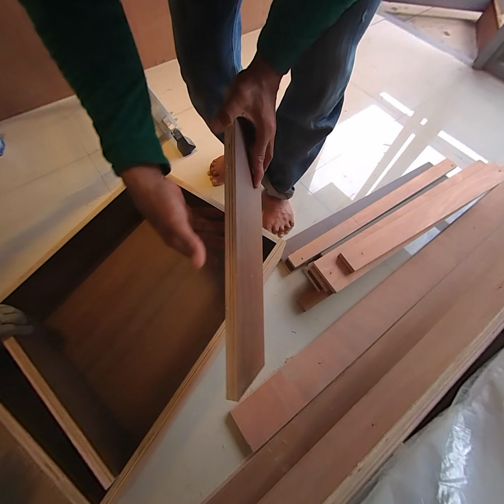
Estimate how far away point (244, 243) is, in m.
0.36
